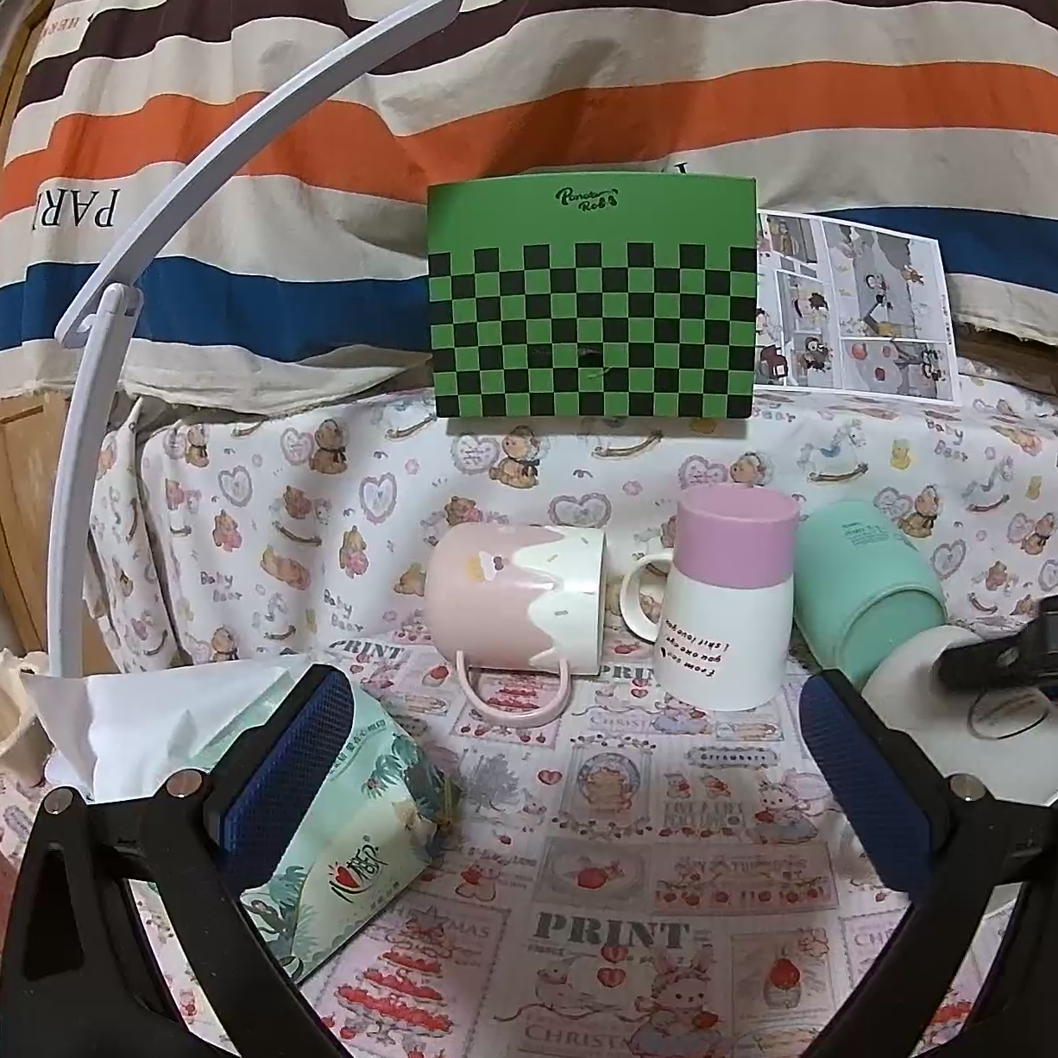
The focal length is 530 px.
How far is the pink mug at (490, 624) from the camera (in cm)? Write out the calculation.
Actual span ≈ 9.1 cm
Edge pixels: (427, 623), (602, 627)
Span in the image = sqrt((602 - 427)^2 + (627 - 623)^2) = 175 px
Distance = focal length * actual span / span in the image = 530 * 9.1 / 175 = 27.6 cm
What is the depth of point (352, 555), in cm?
33.6
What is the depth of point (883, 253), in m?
0.359
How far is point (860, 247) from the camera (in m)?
0.359
